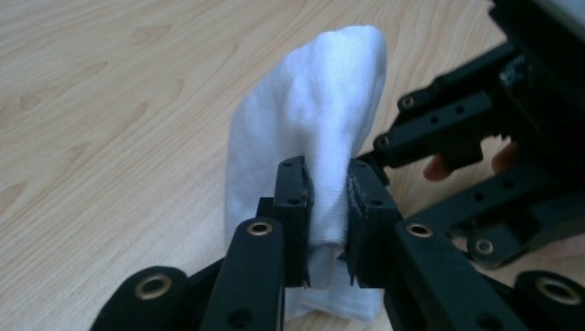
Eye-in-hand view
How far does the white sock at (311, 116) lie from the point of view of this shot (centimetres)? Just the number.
9.7
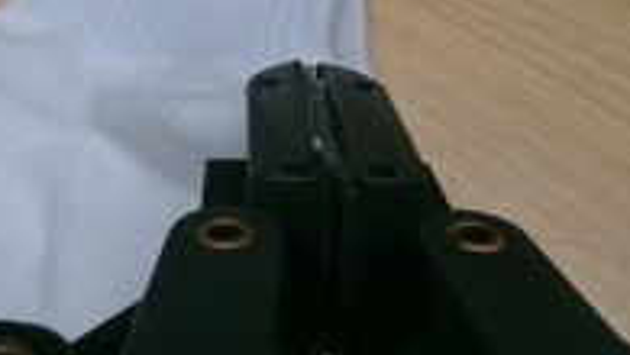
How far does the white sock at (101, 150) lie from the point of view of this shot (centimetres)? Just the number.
13.4
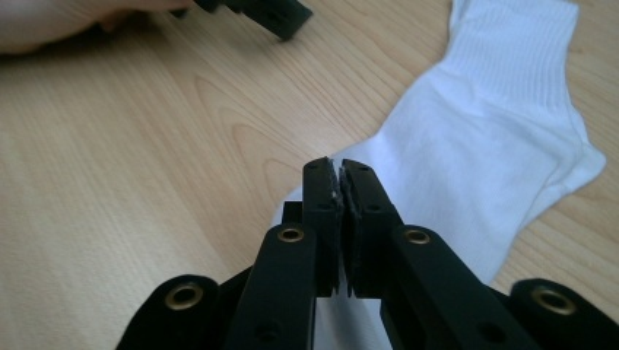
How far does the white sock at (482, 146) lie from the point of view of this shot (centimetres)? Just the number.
16.8
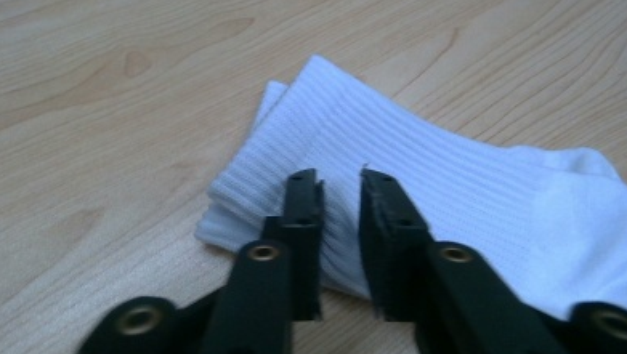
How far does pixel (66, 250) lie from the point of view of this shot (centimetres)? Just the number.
11.0
